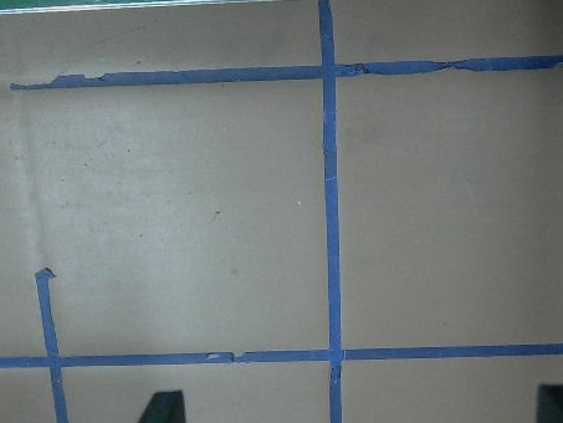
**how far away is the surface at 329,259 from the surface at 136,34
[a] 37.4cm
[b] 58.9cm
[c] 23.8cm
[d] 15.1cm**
c

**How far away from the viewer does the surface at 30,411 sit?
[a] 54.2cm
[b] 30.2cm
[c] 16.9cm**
a

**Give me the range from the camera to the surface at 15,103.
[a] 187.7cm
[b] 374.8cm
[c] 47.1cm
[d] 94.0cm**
c

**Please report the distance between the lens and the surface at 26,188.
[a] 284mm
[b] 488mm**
b

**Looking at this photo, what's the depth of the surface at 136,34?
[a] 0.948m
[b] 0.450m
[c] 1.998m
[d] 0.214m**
b

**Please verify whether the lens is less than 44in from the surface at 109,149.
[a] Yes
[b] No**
a

